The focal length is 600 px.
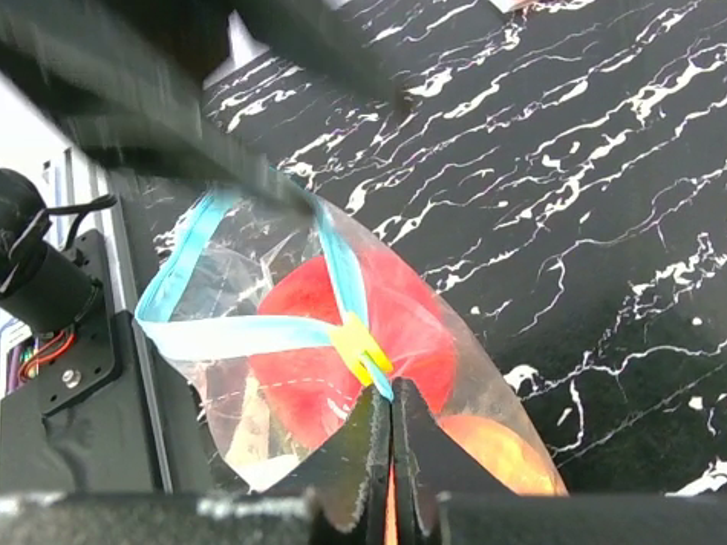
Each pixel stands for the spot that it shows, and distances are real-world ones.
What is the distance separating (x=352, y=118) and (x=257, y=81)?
0.558 feet

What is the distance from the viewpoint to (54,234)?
0.612 metres

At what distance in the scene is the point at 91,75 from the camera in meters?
0.145

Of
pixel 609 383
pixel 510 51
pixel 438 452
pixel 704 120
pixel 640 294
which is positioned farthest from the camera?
pixel 510 51

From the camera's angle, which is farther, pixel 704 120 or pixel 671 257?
pixel 704 120

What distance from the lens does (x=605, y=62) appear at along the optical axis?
1.549 feet

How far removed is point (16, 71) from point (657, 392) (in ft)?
0.977

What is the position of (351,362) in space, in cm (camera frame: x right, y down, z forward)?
(-0.3, 2.0, 13.0)

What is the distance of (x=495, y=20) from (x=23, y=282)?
0.464m

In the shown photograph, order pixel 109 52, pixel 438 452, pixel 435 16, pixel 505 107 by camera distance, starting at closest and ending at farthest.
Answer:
pixel 438 452 < pixel 109 52 < pixel 505 107 < pixel 435 16

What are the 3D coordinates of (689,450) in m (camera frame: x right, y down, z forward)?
(0.156, 0.085, 0.273)

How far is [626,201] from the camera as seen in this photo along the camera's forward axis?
37.9 cm

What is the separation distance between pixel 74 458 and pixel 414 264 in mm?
276

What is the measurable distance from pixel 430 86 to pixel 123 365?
34.9 centimetres

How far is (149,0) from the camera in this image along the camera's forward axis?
183 mm

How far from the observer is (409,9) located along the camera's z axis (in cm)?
64.4

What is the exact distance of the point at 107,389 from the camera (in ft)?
1.500

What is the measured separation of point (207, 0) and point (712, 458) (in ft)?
0.928

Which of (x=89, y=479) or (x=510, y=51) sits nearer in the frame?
(x=89, y=479)

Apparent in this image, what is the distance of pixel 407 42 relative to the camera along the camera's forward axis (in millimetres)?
604

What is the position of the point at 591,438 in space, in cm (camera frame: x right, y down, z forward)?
(11.6, 8.5, 29.5)

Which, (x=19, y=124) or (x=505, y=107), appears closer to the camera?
(x=505, y=107)

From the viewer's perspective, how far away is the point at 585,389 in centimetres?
31.3
